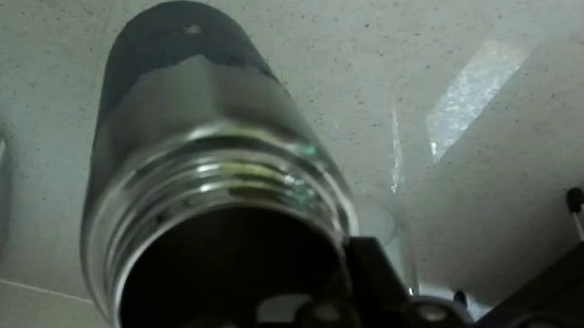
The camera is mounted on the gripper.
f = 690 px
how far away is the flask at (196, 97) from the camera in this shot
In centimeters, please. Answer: 17.3 cm.
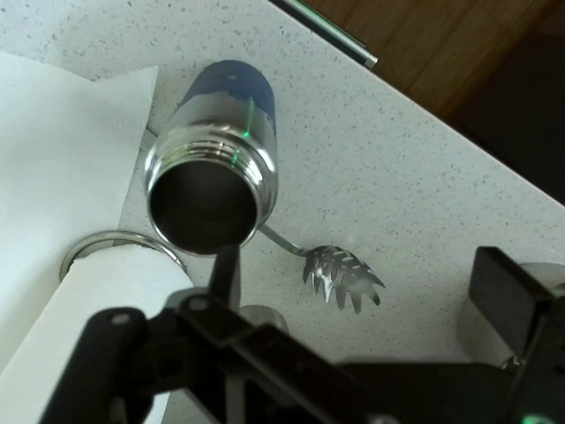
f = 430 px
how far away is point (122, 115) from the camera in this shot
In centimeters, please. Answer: 37.2 cm.
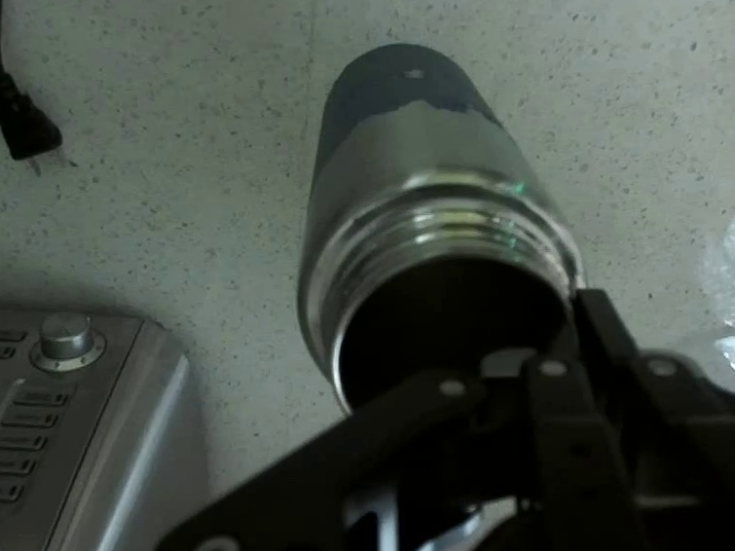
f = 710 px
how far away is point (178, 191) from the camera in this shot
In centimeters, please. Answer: 40.8 cm.
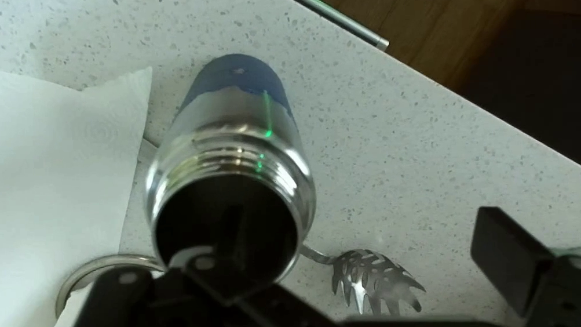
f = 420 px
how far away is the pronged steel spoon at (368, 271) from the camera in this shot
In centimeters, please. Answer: 38.0 cm.
